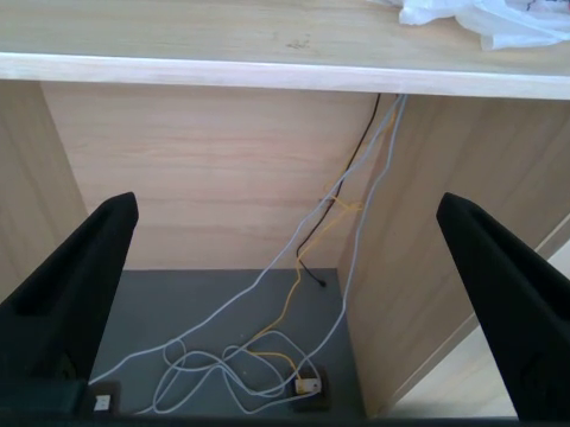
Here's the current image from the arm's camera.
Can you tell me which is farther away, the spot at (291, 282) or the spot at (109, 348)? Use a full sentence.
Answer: Between the spot at (291, 282) and the spot at (109, 348), the greater distance from the camera belongs to the spot at (291, 282).
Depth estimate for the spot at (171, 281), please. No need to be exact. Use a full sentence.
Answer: The distance between the lens and the spot at (171, 281) is 1.19 m.
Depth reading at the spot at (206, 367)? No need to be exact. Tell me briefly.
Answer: The depth of the spot at (206, 367) is 1.04 m.
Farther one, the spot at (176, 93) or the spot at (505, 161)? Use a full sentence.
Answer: Between the spot at (176, 93) and the spot at (505, 161), the greater distance from the camera belongs to the spot at (176, 93).
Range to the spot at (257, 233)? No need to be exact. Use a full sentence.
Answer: The spot at (257, 233) has a depth from the camera of 1.12 m.
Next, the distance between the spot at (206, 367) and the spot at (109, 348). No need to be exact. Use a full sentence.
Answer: Between the spot at (206, 367) and the spot at (109, 348), the distance is 0.28 m.
